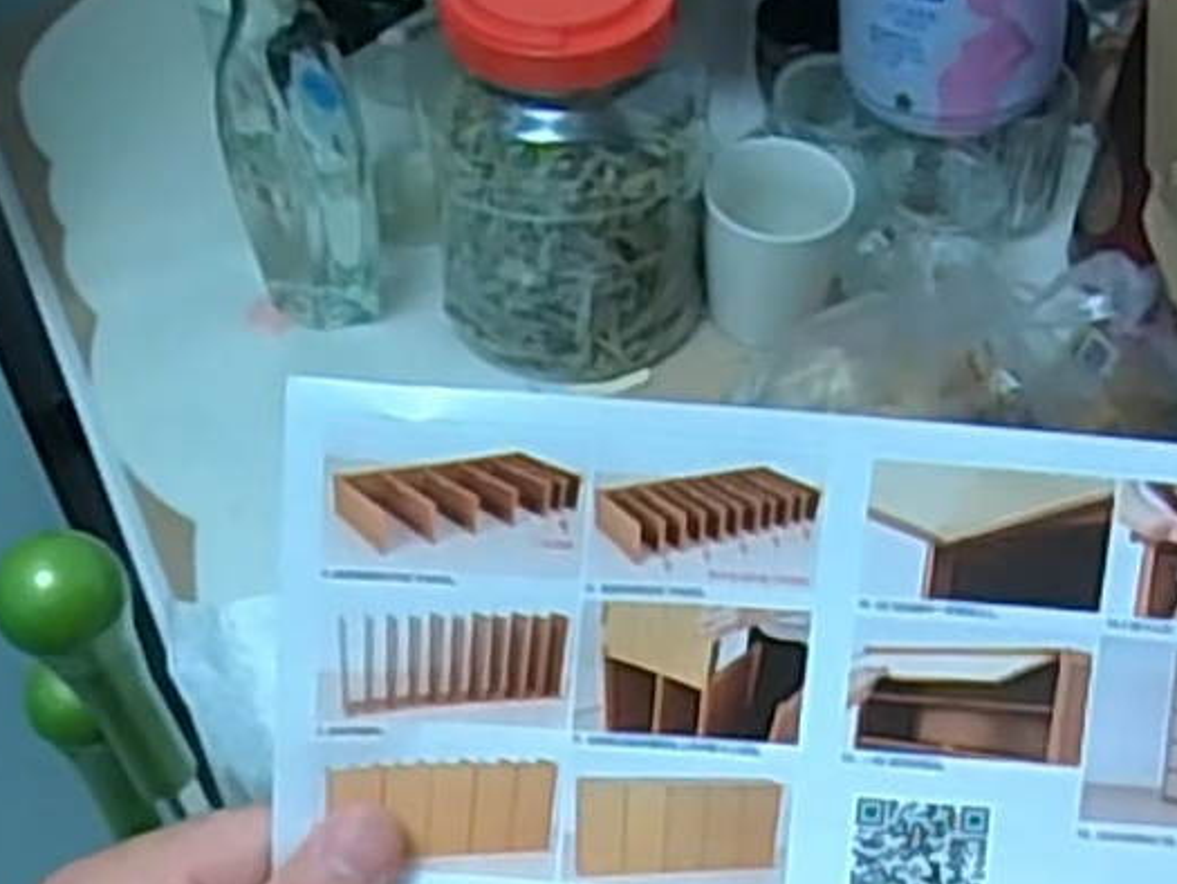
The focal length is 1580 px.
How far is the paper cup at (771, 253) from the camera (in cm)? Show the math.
Edge pixels: (766, 135), (766, 345)
Actual size ~ 12.0 cm
Size in the image = 345 - 135 = 210 px
Depth = focal length * actual size / size in the image = 1580 * 12.0 / 210 = 90.3 cm
